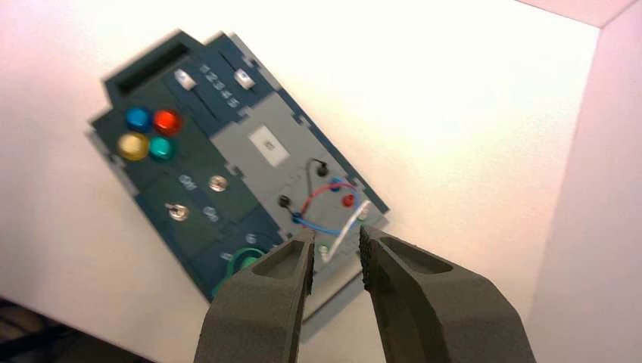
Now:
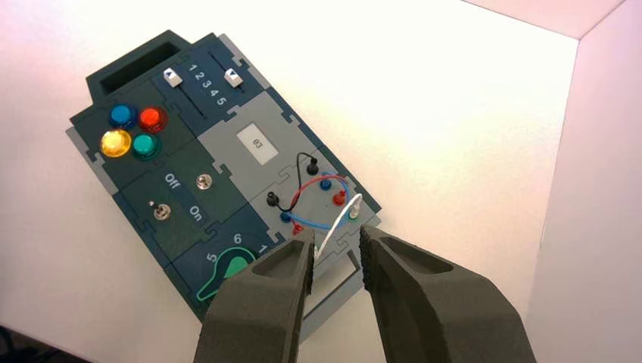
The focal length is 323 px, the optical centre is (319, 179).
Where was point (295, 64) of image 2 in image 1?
[306, 60]
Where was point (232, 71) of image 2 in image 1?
[243, 73]
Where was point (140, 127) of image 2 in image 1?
[156, 130]
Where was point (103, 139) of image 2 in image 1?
[121, 142]
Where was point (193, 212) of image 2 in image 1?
[209, 213]
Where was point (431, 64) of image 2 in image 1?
[444, 58]
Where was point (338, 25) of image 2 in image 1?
[349, 18]
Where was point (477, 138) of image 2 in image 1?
[487, 135]
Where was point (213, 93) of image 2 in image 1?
[224, 94]
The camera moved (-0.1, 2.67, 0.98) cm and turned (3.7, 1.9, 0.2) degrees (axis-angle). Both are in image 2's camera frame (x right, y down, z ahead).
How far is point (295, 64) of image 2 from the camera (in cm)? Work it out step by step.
Same point in image 1: (306, 60)
Lens distortion: small
Corrected for the turn = (306, 60) rotated by (-3.7, -1.9, -0.2) degrees = (295, 83)
Shift in y = 83 − 64 = 19 px
Pixels from centre = 83 − 179 = -96 px
Depth = (focal length × move down − pixels from centre × move ahead) ÷ shift = (323 × 2.67 − (-96) × 0.98) ÷ 19 = (862.41 − (-94.08)) ÷ 19 = 956.49 ÷ 19 = 50.3 cm
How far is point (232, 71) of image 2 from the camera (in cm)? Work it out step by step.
Same point in image 1: (243, 73)
Lens distortion: small
Corrected for the turn = (243, 73) rotated by (-3.7, -1.9, -0.2) degrees = (233, 95)
Shift in y = 95 − 71 = 24 px
Pixels from centre = 95 − 179 = -84 px
Depth = (focal length × move down − pixels from centre × move ahead) ÷ shift = (323 × 2.67 − (-84) × 0.98) ÷ 24 = (862.41 − (-82.32)) ÷ 24 = 944.73 ÷ 24 = 39.4 cm
